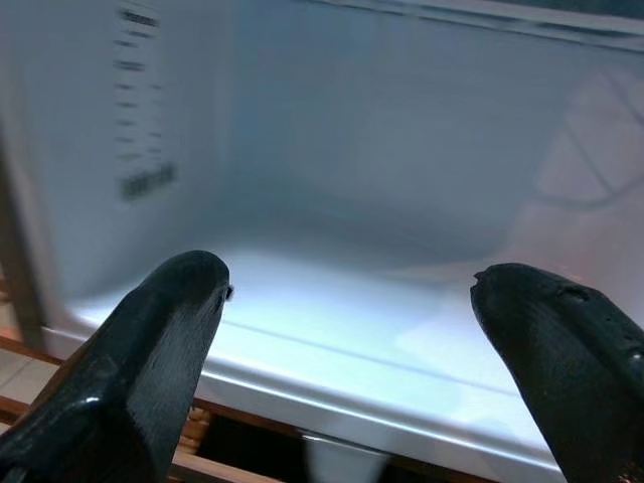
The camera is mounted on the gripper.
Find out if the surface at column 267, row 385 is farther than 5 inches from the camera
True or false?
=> true
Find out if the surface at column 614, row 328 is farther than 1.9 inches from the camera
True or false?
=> true
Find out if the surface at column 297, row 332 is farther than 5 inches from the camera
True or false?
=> true
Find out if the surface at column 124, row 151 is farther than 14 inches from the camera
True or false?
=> false
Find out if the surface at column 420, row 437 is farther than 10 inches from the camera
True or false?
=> false
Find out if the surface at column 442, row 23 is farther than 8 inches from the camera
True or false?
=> true
